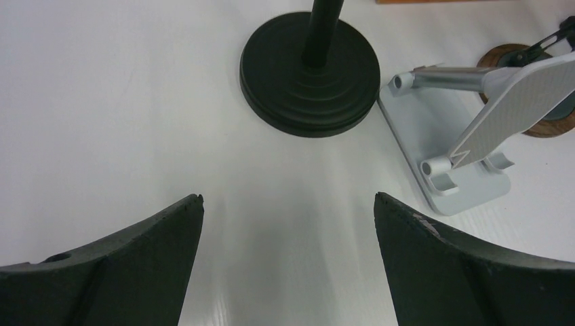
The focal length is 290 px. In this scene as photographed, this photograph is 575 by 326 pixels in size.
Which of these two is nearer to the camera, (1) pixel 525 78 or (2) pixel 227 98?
(1) pixel 525 78

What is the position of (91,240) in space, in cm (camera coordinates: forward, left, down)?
(18.0, 12.4, 4.7)

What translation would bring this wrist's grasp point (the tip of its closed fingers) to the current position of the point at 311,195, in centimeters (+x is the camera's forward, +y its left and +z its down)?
(5.4, -1.5, 0.3)

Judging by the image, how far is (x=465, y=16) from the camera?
28.2cm

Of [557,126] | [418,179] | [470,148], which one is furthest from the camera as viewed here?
[557,126]

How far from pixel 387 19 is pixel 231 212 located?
22.4cm

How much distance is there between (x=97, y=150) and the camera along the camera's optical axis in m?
0.201

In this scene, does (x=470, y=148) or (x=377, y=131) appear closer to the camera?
(x=470, y=148)

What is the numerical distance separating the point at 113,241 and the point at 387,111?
0.652 feet

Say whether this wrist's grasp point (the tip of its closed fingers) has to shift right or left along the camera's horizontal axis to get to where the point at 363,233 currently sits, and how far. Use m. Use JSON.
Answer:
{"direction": "right", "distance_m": 0.050}

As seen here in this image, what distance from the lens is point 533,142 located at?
237mm

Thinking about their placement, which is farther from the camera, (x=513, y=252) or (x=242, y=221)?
(x=242, y=221)

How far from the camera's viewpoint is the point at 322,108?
21.3cm

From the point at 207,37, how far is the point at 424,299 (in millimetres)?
240

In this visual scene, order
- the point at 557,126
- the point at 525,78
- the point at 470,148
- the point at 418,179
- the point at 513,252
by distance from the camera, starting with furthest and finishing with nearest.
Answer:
1. the point at 557,126
2. the point at 418,179
3. the point at 470,148
4. the point at 525,78
5. the point at 513,252

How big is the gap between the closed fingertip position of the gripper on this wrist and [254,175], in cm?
6.2

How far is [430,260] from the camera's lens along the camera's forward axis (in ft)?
0.292

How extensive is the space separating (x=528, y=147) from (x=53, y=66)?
1.240 ft

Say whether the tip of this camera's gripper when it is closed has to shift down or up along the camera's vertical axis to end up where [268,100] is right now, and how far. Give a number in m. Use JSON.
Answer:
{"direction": "up", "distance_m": 0.064}

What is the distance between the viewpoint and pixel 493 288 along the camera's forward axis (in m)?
0.061

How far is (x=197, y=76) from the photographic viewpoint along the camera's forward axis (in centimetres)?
22.9

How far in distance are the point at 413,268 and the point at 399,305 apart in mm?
24

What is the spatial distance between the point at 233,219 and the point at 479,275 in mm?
151

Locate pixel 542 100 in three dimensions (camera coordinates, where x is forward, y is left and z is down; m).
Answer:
(0.157, -0.136, -0.034)

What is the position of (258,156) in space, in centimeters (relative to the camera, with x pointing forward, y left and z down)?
(21.0, 2.4, -0.5)

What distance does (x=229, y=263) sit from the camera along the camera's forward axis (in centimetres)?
18.3

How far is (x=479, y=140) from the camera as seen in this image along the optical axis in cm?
17.2
